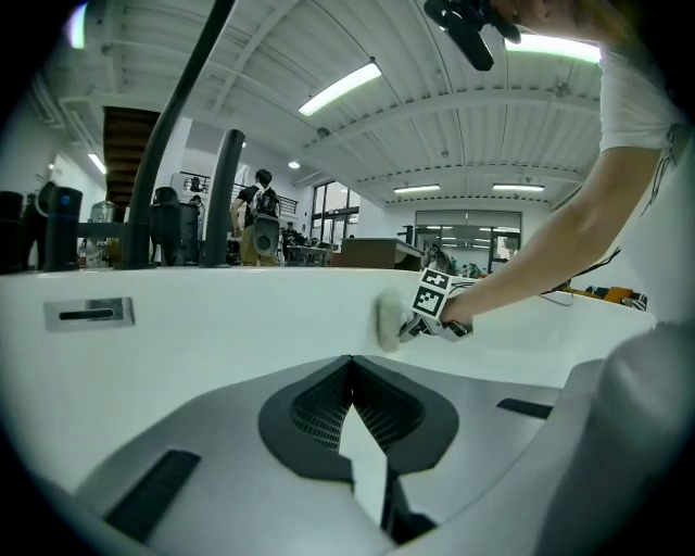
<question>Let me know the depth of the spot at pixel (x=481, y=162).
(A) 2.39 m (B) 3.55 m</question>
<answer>(A)</answer>
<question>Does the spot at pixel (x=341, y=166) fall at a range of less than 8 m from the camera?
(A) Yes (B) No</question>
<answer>(A)</answer>
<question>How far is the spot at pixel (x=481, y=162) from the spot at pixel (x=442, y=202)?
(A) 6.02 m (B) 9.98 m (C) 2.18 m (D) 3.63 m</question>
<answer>(C)</answer>
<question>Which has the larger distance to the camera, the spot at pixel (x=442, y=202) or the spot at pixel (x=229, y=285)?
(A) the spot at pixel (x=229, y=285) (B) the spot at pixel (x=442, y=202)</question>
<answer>(B)</answer>
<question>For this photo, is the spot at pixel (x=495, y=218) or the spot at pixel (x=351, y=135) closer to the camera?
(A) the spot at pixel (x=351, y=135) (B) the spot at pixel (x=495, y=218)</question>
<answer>(A)</answer>
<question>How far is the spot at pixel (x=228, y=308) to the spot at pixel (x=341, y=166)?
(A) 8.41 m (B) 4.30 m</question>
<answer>(B)</answer>
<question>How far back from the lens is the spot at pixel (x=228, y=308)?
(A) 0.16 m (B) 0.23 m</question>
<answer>(A)</answer>
